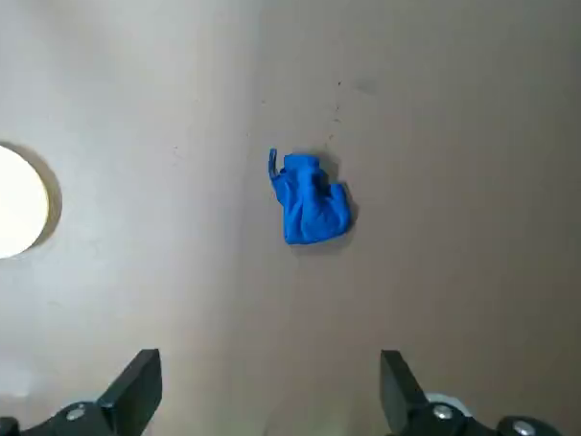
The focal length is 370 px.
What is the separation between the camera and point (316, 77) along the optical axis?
0.581 metres

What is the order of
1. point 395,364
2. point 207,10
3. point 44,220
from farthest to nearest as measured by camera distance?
point 44,220, point 207,10, point 395,364

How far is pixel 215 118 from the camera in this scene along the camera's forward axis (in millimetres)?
591

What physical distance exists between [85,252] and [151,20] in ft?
1.270

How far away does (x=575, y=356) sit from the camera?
0.636 metres

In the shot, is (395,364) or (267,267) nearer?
(395,364)

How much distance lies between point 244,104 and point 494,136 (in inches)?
15.75

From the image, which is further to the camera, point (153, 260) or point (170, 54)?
point (153, 260)

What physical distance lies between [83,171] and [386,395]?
61.8cm

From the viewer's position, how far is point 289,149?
59.6cm

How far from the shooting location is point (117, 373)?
0.650 metres

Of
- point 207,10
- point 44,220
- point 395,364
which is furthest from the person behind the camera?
point 44,220

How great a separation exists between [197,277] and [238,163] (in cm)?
20.3

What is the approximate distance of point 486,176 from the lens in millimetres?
597

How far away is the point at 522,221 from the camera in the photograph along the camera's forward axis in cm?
60.6

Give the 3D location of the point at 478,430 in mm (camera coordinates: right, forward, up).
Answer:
(49, 95, -56)

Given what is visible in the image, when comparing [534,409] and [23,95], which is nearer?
[23,95]

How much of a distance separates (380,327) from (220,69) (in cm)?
49.8

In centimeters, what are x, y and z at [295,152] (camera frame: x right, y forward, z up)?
(0.9, 59.7, 10.4)

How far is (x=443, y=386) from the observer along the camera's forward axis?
0.646m

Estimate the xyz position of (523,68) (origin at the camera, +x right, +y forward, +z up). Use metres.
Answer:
(0.364, 0.575, 0.234)

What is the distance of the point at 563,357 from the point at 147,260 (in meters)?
0.738

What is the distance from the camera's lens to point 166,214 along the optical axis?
0.611 m
